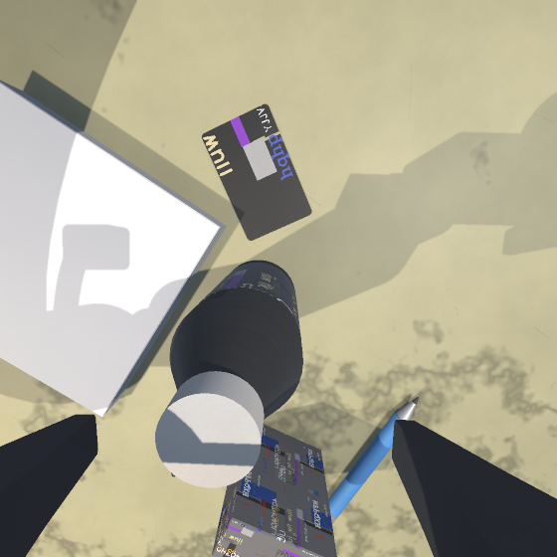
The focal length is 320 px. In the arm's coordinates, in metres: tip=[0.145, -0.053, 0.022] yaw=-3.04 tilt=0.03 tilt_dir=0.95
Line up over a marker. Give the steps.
Marker: at (367, 463)
Going straight down, the gripper lands at: (245, 432)
Offset right in the picture ~ 0.086 m
Offset up in the picture ~ -0.127 m
Picture right, in the arm's axes = (cos(yaw), sin(yaw)) = (cos(-3.04), sin(-3.04)) = (-0.995, -0.101)
Picture up, in the arm's axes = (-sin(yaw), cos(yaw)) = (0.101, -0.995)
Move = offset right * picture right + offset up * picture up = 0.086 * (-0.995, -0.101) + (-0.127) * (0.101, -0.995) = (-0.098, 0.118) m
Target = tip + move = (0.145, -0.053) + (-0.098, 0.118) = (0.047, 0.065) m
Distance to move = sqrt((-0.098)**2 + 0.118**2) = 0.153 m
Lined up before moving (within 0.02 m)? 0.153 >= 0.02, so no
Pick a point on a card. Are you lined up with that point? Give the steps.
Card: at (257, 172)
Going straight down, the gripper lands at: (245, 432)
Offset right in the picture ~ -0.010 m (measured parallel to the ground, though from here the point appears right of the landing spot)
Offset up in the picture ~ 0.107 m
Picture right, in the arm's axes = (cos(yaw), sin(yaw)) = (cos(-3.04), sin(-3.04)) = (-0.995, -0.101)
Picture up, in the arm's axes = (-sin(yaw), cos(yaw)) = (0.101, -0.995)
Move = offset right * picture right + offset up * picture up = -0.010 * (-0.995, -0.101) + 0.107 * (0.101, -0.995) = (0.021, -0.105) m
Target = tip + move = (0.145, -0.053) + (0.021, -0.105) = (0.166, -0.158) m
Distance to move = sqrt(0.021**2 + (-0.105)**2) = 0.107 m
Lined up (within 0.02 m)? 0.107 >= 0.02, so no
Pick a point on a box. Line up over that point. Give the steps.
Box: at (278, 504)
Going straight down, the gripper lands at: (245, 432)
Offset right in the picture ~ 0.012 m
Offset up in the picture ~ -0.109 m
Picture right, in the arm's axes = (cos(yaw), sin(yaw)) = (cos(-3.04), sin(-3.04)) = (-0.995, -0.101)
Picture up, in the arm's axes = (-sin(yaw), cos(yaw)) = (0.101, -0.995)
Move = offset right * picture right + offset up * picture up = 0.012 * (-0.995, -0.101) + (-0.109) * (0.101, -0.995) = (-0.023, 0.107) m
Target = tip + move = (0.145, -0.053) + (-0.023, 0.107) = (0.122, 0.054) m
Distance to move = sqrt((-0.023)**2 + 0.107**2) = 0.109 m
Lined up before moving (within 0.02 m)? 0.109 >= 0.02, so no
